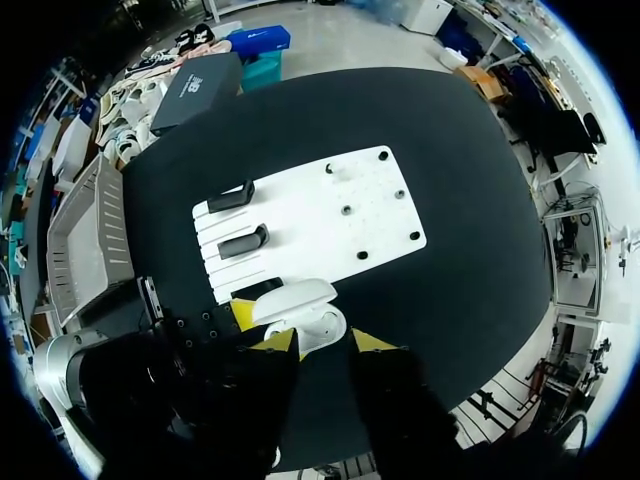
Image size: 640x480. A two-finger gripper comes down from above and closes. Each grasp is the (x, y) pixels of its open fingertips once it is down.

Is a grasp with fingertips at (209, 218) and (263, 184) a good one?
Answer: Yes

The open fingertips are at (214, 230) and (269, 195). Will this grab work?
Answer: No

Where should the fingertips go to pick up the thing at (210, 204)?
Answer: [[231, 186], [239, 216]]

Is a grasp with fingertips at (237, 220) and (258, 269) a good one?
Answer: Yes

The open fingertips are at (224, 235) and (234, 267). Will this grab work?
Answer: Yes

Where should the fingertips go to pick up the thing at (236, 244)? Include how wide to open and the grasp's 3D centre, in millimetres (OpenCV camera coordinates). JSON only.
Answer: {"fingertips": [[242, 228], [253, 261]], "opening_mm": 42, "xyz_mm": [-94, -8, 247]}

